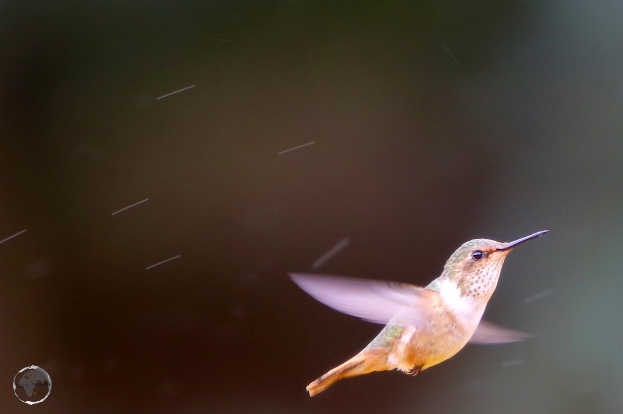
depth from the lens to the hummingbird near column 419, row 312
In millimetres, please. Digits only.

144

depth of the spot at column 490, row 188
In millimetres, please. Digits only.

163

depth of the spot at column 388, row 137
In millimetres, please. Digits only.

163

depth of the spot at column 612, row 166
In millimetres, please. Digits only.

167

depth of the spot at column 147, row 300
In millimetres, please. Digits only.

158

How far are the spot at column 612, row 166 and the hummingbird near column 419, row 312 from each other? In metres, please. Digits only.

0.080

